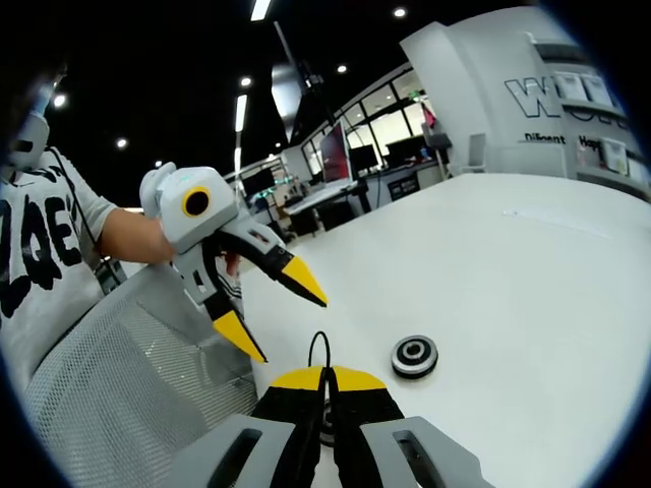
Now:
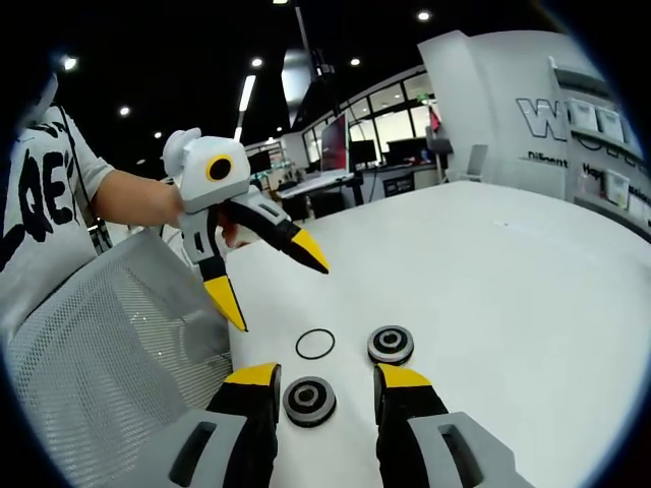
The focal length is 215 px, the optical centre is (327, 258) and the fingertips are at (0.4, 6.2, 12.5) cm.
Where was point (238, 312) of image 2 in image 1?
[253, 346]
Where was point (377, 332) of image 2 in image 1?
[400, 345]
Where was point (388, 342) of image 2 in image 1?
[411, 353]
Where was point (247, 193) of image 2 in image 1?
[236, 219]
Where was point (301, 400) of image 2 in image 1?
[327, 421]
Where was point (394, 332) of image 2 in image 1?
[416, 343]
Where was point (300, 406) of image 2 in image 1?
[326, 427]
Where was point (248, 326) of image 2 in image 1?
[267, 357]
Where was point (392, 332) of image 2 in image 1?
[414, 343]
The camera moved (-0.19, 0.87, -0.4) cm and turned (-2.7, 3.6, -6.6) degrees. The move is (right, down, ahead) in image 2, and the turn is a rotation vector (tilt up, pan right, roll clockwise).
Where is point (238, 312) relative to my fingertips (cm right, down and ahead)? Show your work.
Same point in image 1: (253, 346)
Lens distortion: too large to triangulate
Depth ≈ 15.6 cm
Right of the camera ≈ -7.0 cm
Down from the camera ≈ 4.3 cm
Offset = (right, down, depth) - fingertips = (-7.0, 4.3, 15.6) - (0.4, 6.2, 12.5) = (-7.4, -1.9, 3.1) cm
Between the fingers? no
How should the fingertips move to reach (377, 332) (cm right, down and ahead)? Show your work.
Same point in image 1: (400, 345)
Lens distortion: small
With the camera's turn undone = (400, 345) rotated by (2.7, -3.6, 6.6) degrees = (375, 339)
Parallax in y = 339 - 332 = 7 px, too small to triangulate
Depth ≈ 19.0 cm
Right of the camera ≈ 4.7 cm
Down from the camera ≈ 7.0 cm
Offset = (right, down, depth) - fingertips = (4.7, 7.0, 19.0) - (0.4, 6.2, 12.5) = (4.3, 0.8, 6.5) cm
Between the fingers? no
